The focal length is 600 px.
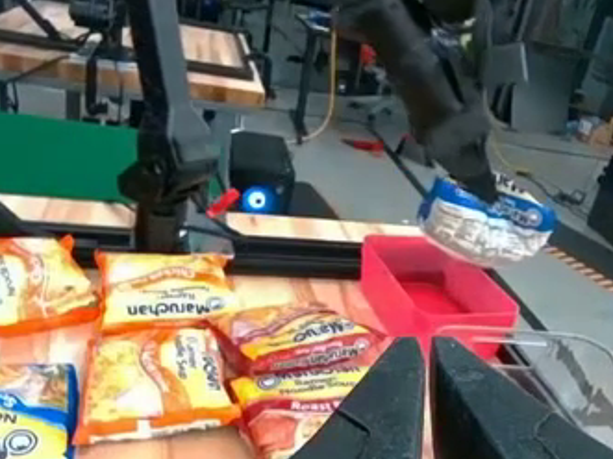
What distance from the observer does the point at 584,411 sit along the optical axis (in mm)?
562

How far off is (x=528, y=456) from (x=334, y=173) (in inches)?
149.83

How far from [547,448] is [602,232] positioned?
154.44 inches

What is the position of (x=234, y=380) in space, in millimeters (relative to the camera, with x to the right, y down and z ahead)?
(-61, 131, 527)

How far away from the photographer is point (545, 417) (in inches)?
2.76

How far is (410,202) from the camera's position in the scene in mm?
3566

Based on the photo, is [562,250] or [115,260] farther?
[562,250]

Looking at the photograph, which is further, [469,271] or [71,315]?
[469,271]

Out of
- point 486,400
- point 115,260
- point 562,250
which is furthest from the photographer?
point 562,250

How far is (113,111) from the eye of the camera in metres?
1.68

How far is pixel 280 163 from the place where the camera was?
7.703 ft

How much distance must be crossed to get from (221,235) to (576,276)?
2.72m

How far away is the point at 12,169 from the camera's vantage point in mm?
1567

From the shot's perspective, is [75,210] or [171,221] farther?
[75,210]

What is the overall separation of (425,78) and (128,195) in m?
0.36

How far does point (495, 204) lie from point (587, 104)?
18.640ft

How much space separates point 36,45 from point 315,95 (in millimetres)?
3155

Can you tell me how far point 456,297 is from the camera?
0.74 m

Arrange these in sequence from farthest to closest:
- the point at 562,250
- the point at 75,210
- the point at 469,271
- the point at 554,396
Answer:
the point at 562,250 > the point at 75,210 > the point at 469,271 > the point at 554,396

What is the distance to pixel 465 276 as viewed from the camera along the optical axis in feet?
2.39

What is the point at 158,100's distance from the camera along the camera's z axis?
0.65m

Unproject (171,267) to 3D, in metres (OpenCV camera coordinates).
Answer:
(-0.140, 0.041, 0.659)

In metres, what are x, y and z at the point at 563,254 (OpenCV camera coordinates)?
(1.440, 0.136, 3.243)
